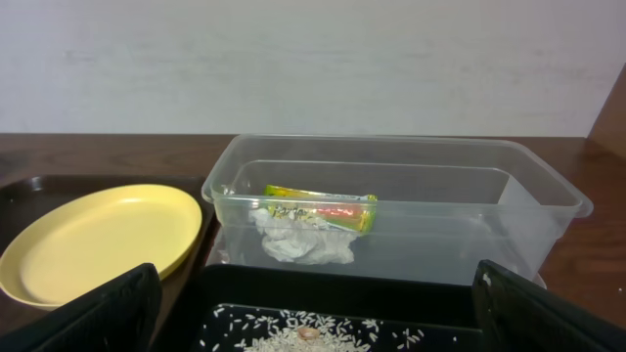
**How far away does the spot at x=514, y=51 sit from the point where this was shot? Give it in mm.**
It's about 536 millimeters away.

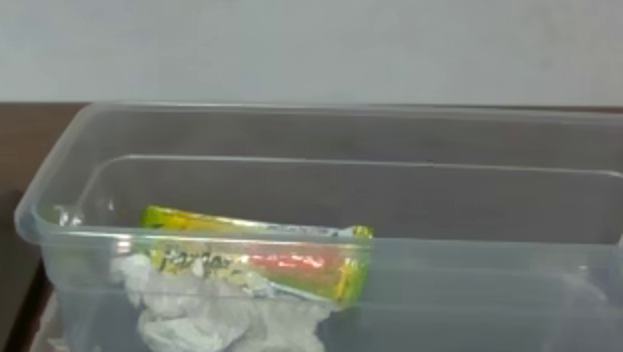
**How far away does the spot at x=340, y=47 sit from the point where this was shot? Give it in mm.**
It's about 598 millimeters away.

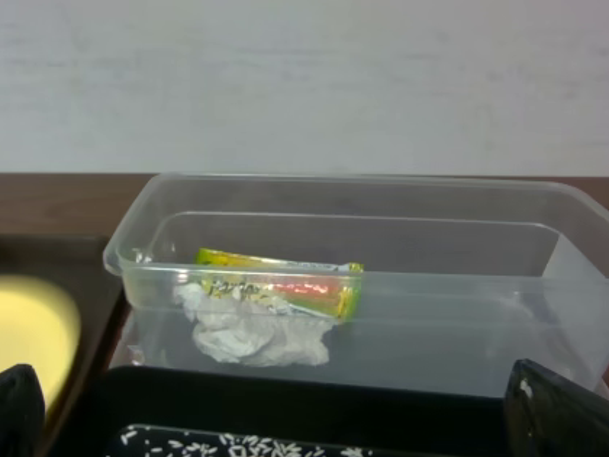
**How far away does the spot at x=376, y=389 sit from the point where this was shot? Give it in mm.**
It's about 260 millimeters away.

